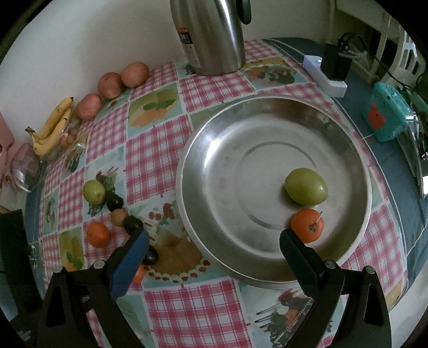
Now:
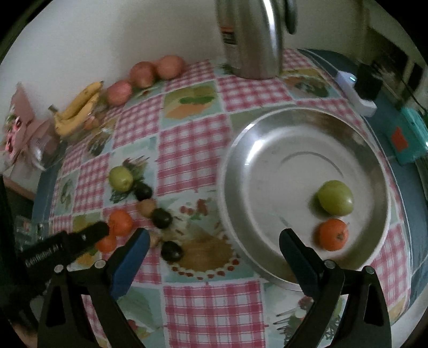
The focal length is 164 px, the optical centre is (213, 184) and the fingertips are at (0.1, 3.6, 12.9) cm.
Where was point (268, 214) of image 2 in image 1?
[235, 211]
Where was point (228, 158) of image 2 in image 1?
[185, 159]
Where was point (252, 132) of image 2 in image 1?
[208, 130]
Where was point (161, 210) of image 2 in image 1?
[132, 217]
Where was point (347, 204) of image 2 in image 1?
[319, 192]
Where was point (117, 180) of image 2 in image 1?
[90, 193]
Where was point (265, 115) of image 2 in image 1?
[222, 110]
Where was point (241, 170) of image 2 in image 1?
[201, 170]
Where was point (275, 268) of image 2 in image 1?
[244, 267]
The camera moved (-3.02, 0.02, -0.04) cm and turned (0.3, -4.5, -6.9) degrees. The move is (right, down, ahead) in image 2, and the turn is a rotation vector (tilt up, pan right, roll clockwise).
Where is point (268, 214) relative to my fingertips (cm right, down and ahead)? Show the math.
In image 1: (235, 211)
Lens distortion: too large to triangulate
Depth by eye ≈ 18.1 cm
Right of the camera ≈ 6.5 cm
Down from the camera ≈ 3.5 cm
Offset = (right, down, depth) − fingertips = (6.5, 3.5, 18.1) − (0.1, 3.6, 12.9) = (6.4, -0.1, 5.2) cm
Between the fingers? no
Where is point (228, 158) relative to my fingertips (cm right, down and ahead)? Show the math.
In image 1: (185, 159)
Lens distortion: small
With the camera's turn undone = (185, 159) rotated by (-0.3, 4.5, 6.9) degrees = (201, 158)
Shift in x = 201 − 228 = -27 px
Pixels from centre = 201 − 213 = -12 px
Depth = (focal length × move right − pixels from centre × move ahead) / shift = (164 × (-3.02) − (-12) × (-0.04)) / (-27) = (-495.28 − 0.48) / (-27) = -495.76 / (-27) = 18.4 cm
Right of the camera = (x − centre x) × depth / focal length = (228 − 213) × 18.4 / 164 = 1.7 cm
Down from the camera = (y − centre y) × depth / focal length = (158 − 184) × 18.4 / 164 = -2.9 cm
Offset = (right, down, depth) − fingertips = (1.7, -2.9, 18.4) − (0.1, 3.6, 12.9) = (1.6, -6.5, 5.5) cm
Between the fingers? no
